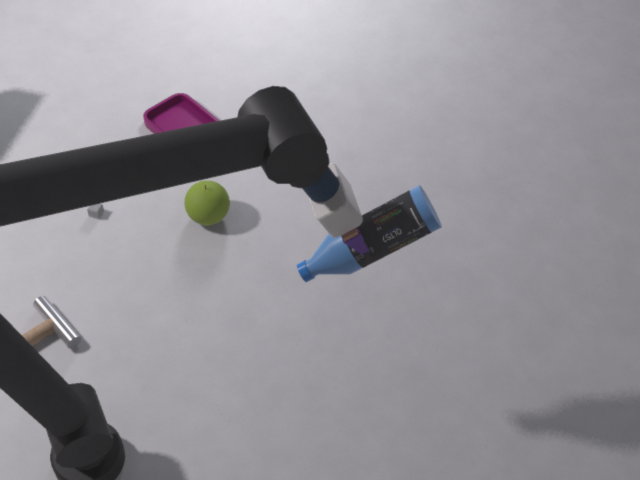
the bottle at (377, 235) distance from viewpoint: 1.29 m
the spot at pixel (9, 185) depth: 0.95 m
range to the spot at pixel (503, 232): 1.75 m
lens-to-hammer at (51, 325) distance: 1.57 m
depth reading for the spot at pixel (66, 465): 1.33 m
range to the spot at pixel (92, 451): 1.33 m
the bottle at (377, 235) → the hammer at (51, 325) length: 0.62 m
